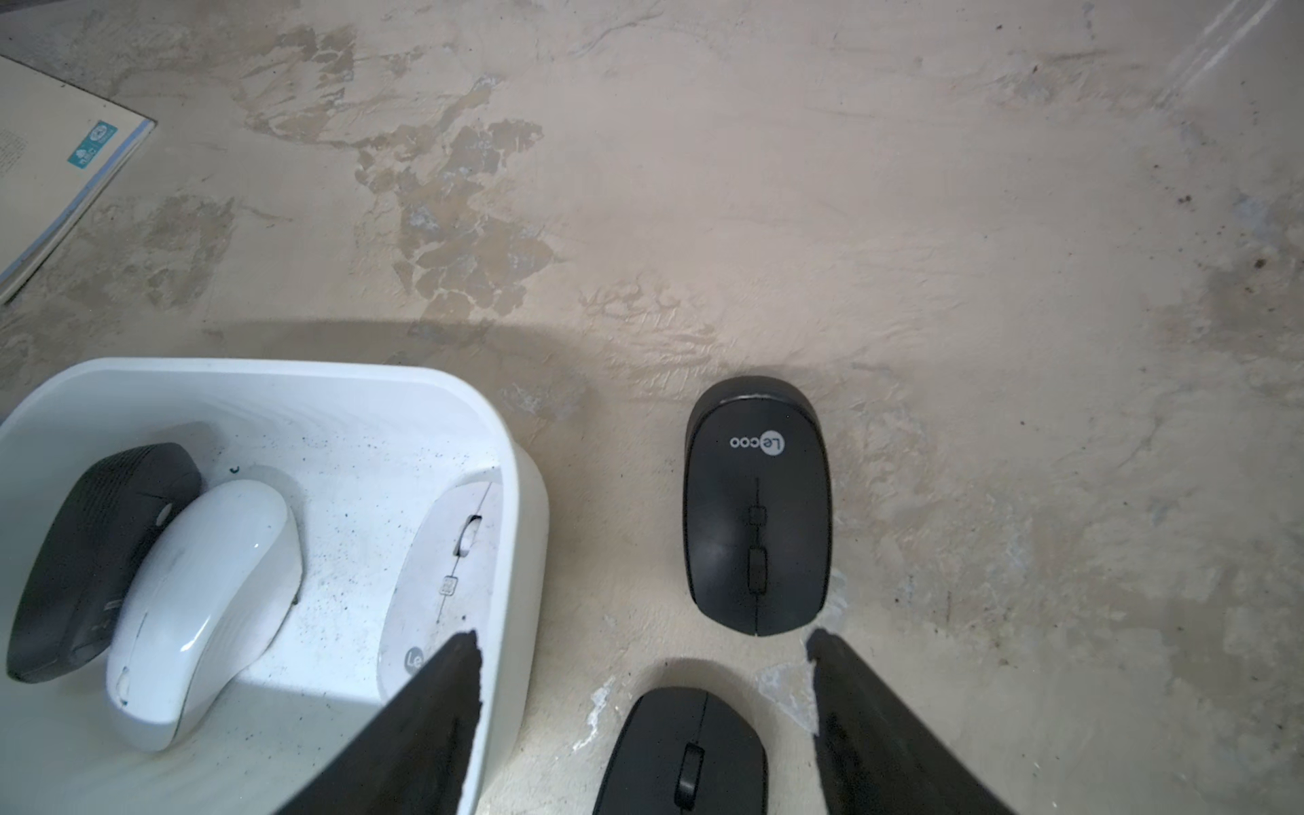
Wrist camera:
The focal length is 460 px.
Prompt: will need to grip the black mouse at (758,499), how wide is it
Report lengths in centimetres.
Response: 5.7 centimetres

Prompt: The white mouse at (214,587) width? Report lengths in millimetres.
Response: 63 millimetres

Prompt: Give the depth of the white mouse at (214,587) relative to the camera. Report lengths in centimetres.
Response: 20.3 centimetres

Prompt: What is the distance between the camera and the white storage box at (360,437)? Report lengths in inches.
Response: 9.6 inches

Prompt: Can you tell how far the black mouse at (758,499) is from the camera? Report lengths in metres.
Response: 0.179 metres

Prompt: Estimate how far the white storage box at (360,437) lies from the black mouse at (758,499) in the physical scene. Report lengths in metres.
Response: 0.207 metres

